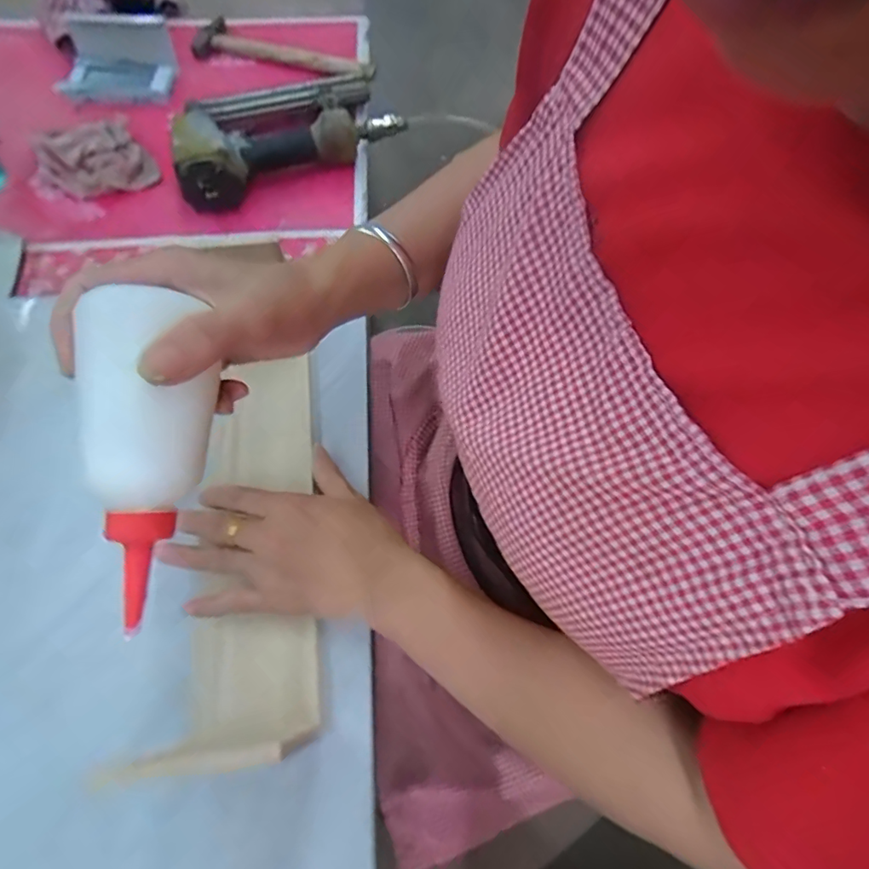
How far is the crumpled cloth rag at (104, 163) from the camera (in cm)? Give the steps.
Edges: (34, 180), (155, 161)
Actual size ≈ 13.9 cm
Apparent size = √((155 - 34)² + (180 - 161)²) = 122 px
Focal length ≈ 510 px
Distance from the camera = focal length × actual size / apparent size = 510 × 13.9 / 122 = 58.1 cm
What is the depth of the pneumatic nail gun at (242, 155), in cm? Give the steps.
Edges: (172, 161), (407, 124)
Actual size ≈ 26.9 cm
Apparent size = √((407 - 172)² + (161 - 124)²) = 238 px
Distance from the camera = focal length × actual size / apparent size = 510 × 26.9 / 238 = 57.6 cm
